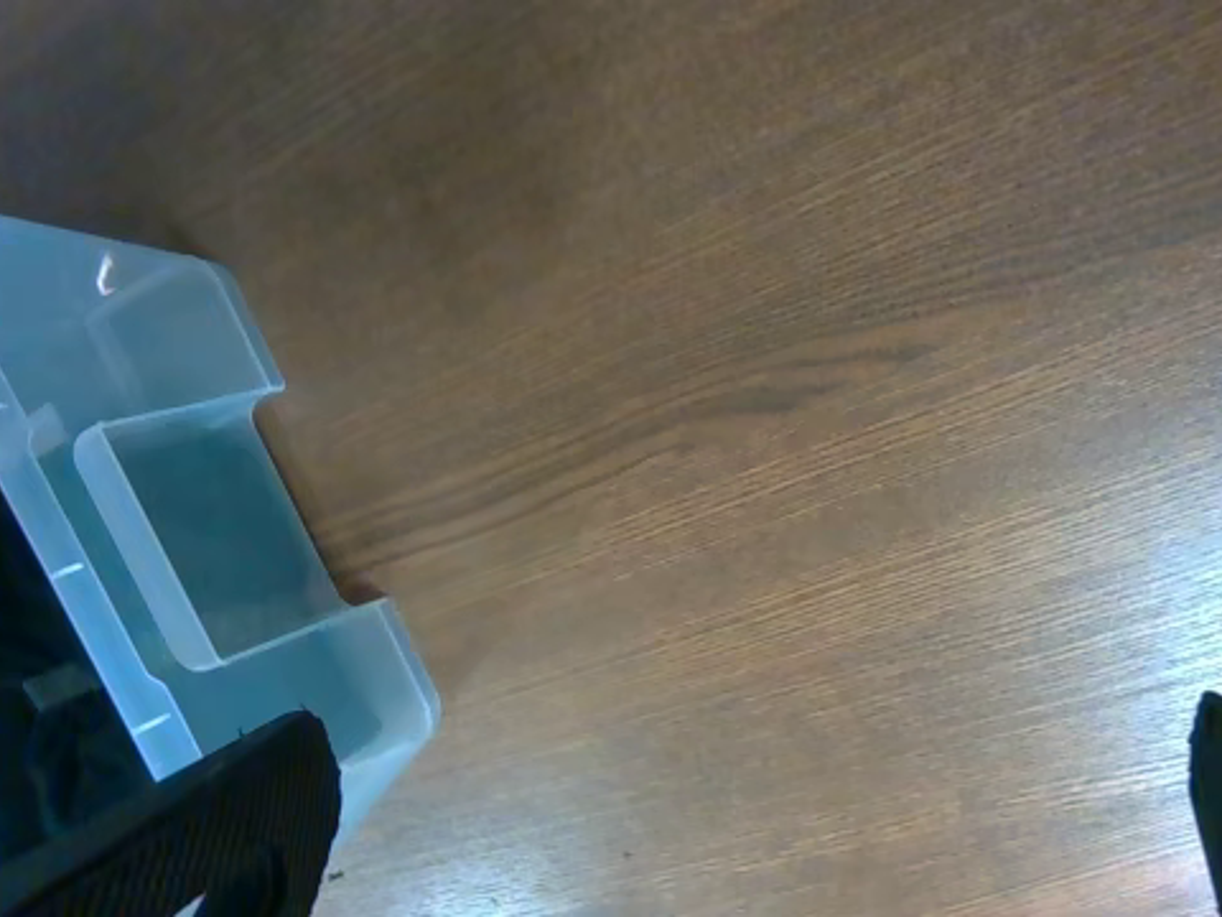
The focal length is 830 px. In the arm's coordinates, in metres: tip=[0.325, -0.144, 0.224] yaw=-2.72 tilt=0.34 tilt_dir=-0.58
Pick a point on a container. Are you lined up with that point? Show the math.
Container: pixel (100, 373)
Spot straight below the gripper: (844, 461)
Error right in the image ≈ -0.283 m
Error up in the image ≈ 0.035 m
Image right, in the arm's axes = (cos(yaw), sin(yaw)) = (cos(-2.72), sin(-2.72)) = (-0.912, -0.409)
Image up, in the arm's axes = (-sin(yaw), cos(yaw)) = (0.409, -0.912)
Move = error right · image right + error up · image up = -0.283 · (-0.912, -0.409) + 0.035 · (0.409, -0.912) = (0.272, 0.084) m
Goal = tip + move = (0.325, -0.144) + (0.272, 0.084) = (0.597, -0.060) m
Length of the move = √(0.272² + 0.084²) = 0.285 m
Lined up (within 0.02 m)? 0.285 ≥ 0.02, so no
